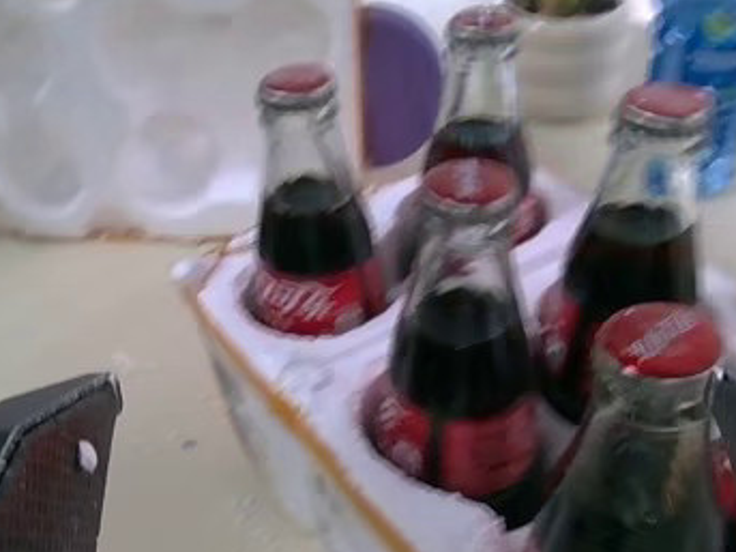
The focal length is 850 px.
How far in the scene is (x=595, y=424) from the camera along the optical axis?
0.19 meters

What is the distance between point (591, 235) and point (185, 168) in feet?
0.99

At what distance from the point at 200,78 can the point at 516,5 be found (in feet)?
0.96

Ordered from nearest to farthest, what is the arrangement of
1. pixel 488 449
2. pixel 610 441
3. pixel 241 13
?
pixel 610 441
pixel 488 449
pixel 241 13

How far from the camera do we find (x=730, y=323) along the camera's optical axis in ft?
1.02

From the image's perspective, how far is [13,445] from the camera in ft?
0.23

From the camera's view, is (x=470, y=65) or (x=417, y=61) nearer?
(x=470, y=65)

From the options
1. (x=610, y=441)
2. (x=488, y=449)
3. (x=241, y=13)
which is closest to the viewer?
(x=610, y=441)

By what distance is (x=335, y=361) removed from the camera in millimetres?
307

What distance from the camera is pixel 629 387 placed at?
0.591 ft

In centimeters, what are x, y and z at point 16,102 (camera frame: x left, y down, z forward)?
(21.3, -10.5, 50.7)

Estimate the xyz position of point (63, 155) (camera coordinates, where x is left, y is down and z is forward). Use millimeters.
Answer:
(190, -75, 524)

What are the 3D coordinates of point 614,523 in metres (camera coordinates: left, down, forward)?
(-0.056, 0.057, 0.195)

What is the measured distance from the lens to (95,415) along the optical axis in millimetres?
89

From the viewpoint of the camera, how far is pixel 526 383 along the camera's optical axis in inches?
10.45

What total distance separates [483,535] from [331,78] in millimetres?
161

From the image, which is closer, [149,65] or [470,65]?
[470,65]

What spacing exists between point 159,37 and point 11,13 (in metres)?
0.09

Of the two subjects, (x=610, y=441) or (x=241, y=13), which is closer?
(x=610, y=441)

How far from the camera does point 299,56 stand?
0.48 metres

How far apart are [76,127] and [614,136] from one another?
0.35 m

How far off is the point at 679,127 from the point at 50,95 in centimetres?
37.2

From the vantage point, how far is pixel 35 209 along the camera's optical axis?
544 mm
